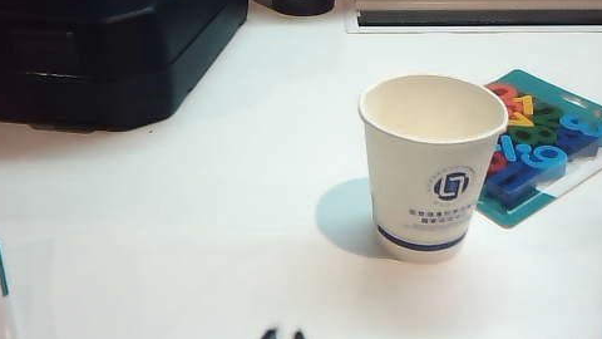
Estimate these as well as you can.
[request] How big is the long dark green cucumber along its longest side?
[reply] I can't find the long dark green cucumber in this picture.
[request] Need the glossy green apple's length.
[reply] No glossy green apple in view, so I can't say.
